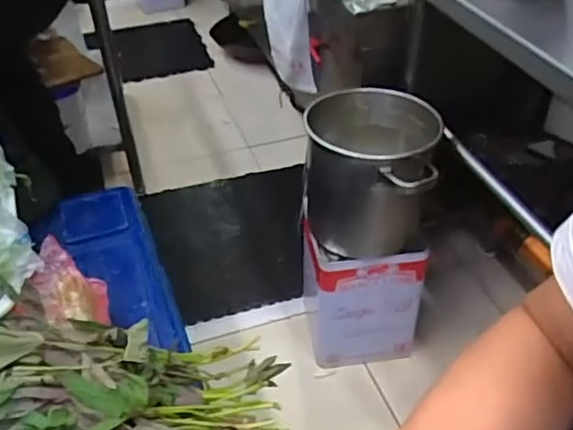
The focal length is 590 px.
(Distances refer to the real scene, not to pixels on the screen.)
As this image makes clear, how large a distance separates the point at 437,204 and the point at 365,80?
0.465 m

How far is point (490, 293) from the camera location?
5.676 feet

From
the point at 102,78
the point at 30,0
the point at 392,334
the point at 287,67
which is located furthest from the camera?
the point at 102,78

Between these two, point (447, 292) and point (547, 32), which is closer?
point (547, 32)

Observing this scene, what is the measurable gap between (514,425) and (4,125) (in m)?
0.915

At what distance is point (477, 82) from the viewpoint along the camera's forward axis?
1.374 m

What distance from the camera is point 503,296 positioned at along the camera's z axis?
1729mm

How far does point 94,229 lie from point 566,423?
77.7cm

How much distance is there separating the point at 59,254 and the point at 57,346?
0.179 meters

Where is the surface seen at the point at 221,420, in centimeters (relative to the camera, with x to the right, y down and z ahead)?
(-7.6, 24.1, 69.0)

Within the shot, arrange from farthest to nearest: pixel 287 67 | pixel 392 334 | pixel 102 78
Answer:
pixel 102 78
pixel 287 67
pixel 392 334

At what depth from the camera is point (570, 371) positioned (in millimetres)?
433

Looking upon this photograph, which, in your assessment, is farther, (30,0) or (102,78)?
(102,78)

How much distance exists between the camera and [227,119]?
2236mm

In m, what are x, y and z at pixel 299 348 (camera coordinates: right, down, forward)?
(0.033, 0.331, 1.456)

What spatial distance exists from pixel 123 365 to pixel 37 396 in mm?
105

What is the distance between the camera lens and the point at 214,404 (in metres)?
0.726

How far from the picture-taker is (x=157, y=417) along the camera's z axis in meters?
0.657

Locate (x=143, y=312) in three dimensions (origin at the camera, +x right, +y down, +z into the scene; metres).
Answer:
(-0.209, 0.142, 0.860)

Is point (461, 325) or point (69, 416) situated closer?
point (69, 416)

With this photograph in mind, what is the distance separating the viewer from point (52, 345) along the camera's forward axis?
654mm

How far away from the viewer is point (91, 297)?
78.5cm

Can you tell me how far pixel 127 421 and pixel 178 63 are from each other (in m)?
2.155
